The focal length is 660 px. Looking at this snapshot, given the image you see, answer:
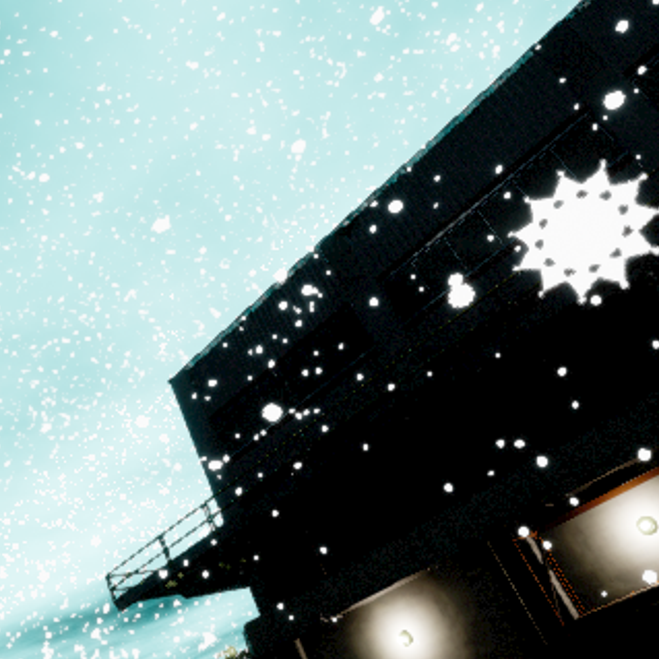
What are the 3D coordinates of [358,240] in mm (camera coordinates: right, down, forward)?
(744, -2725, 21601)

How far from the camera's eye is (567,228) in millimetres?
897

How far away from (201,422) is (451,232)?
10849mm

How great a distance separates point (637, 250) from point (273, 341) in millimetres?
22046

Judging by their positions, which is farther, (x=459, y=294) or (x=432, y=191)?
(x=432, y=191)

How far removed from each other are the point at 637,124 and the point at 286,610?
15747 mm

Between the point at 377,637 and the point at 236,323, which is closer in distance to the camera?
the point at 377,637

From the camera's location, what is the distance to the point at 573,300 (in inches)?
571

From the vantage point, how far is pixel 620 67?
59.9 feet

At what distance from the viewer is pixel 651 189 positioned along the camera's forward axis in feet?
56.7

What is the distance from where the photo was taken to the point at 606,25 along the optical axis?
18.7m

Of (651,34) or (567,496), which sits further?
(651,34)

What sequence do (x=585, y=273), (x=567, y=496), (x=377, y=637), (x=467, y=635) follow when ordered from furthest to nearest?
(x=377, y=637), (x=467, y=635), (x=567, y=496), (x=585, y=273)

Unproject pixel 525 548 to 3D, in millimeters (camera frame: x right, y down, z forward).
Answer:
(4742, 5521, 16949)

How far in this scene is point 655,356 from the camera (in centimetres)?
1651

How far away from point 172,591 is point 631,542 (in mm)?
14590

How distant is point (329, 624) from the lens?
19.6 meters

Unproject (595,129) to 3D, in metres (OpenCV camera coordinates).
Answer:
(6.30, -4.78, 17.69)

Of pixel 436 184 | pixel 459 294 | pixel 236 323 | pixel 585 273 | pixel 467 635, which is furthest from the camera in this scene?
pixel 236 323

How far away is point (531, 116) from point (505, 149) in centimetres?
102

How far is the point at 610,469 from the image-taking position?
15.3 meters

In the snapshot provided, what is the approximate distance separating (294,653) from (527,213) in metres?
14.6

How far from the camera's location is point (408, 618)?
18.4 m
